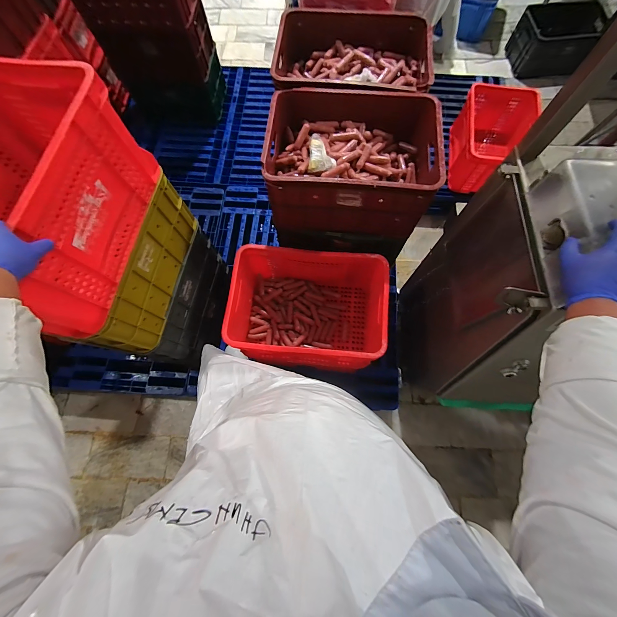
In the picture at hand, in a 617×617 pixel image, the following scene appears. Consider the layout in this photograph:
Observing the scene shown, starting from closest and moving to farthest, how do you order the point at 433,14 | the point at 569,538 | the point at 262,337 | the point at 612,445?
1. the point at 569,538
2. the point at 612,445
3. the point at 262,337
4. the point at 433,14

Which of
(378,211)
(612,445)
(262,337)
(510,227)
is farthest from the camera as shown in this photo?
(262,337)

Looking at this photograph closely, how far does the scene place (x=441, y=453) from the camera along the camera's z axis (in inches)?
55.46

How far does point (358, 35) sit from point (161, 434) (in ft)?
6.249

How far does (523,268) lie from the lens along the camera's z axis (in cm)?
58.4

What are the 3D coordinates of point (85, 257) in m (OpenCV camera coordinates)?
(-0.475, -0.108, 0.595)

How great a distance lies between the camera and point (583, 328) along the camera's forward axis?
0.361m

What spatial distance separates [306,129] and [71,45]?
4.954 ft

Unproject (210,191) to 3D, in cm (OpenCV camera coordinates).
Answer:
(-58.9, -70.1, 167.4)

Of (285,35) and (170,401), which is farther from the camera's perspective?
(170,401)

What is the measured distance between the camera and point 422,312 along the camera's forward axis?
1.052 meters

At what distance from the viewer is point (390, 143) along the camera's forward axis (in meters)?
0.945

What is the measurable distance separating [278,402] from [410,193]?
0.680 meters

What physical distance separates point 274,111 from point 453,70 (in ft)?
6.917

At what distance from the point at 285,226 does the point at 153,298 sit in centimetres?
50.1

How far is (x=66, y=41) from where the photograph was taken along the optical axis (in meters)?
1.386

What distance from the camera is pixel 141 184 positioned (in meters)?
0.733

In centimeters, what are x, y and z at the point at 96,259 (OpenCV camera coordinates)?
(-47.3, -11.0, 62.3)

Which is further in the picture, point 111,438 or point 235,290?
point 111,438

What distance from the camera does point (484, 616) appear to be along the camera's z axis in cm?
14.1

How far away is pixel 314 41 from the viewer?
1.020 m

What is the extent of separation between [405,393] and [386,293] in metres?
0.777

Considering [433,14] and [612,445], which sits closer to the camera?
[612,445]
